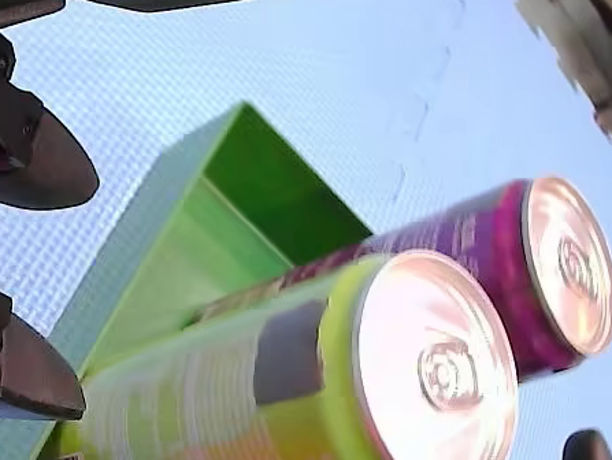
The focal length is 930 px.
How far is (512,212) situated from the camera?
0.24m

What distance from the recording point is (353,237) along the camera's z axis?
0.35m

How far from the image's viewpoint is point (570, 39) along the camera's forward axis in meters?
2.22

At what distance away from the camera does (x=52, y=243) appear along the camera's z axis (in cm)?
29.7

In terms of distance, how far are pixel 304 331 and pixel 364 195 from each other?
0.25 metres

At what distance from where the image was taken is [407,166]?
462mm

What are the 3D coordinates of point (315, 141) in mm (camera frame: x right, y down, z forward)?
(4, -40, 416)

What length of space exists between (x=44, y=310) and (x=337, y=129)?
188 millimetres

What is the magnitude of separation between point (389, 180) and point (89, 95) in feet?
0.56

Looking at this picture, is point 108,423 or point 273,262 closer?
point 108,423

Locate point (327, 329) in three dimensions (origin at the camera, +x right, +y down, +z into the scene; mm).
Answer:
(4, 19, 179)

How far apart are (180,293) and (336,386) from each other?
0.17 meters

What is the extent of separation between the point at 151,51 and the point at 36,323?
0.13m

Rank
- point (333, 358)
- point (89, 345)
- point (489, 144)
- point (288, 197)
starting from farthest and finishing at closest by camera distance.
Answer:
point (489, 144) > point (288, 197) > point (89, 345) > point (333, 358)

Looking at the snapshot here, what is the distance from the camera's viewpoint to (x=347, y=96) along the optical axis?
0.45 metres

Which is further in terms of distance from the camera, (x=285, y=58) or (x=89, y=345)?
(x=285, y=58)

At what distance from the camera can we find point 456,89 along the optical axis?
527 mm

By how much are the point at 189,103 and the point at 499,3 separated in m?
0.33

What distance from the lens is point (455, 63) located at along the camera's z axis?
53.6cm

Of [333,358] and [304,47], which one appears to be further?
[304,47]

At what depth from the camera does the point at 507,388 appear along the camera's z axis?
0.20 meters

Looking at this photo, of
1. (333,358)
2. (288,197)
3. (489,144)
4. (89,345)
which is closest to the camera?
(333,358)

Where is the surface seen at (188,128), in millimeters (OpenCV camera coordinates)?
(-46, -40, 359)
